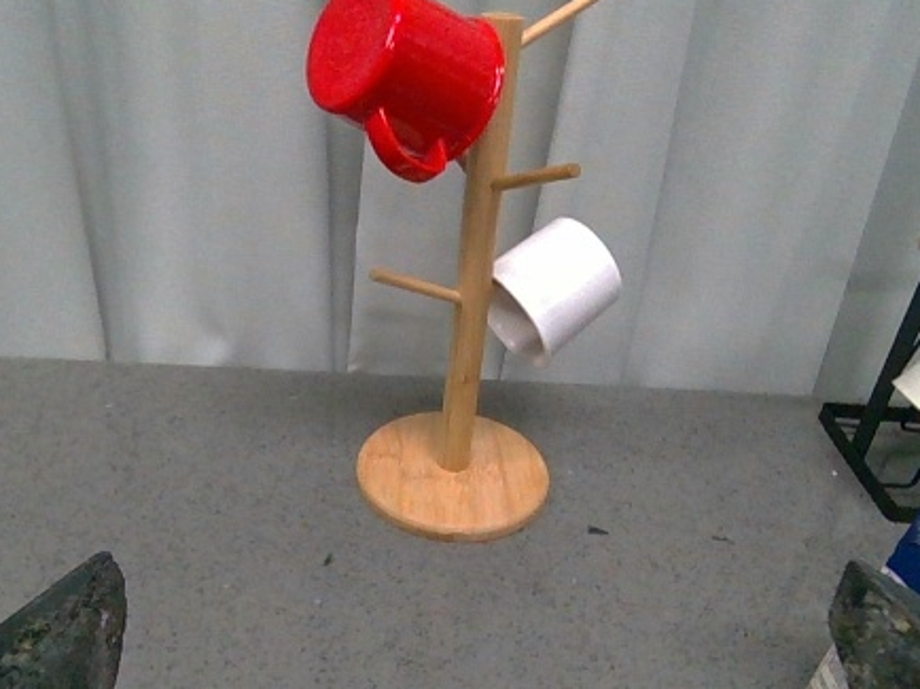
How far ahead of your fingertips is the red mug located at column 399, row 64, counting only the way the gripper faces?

Approximately 32.4 cm

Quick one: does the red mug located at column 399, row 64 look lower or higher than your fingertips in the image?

Higher

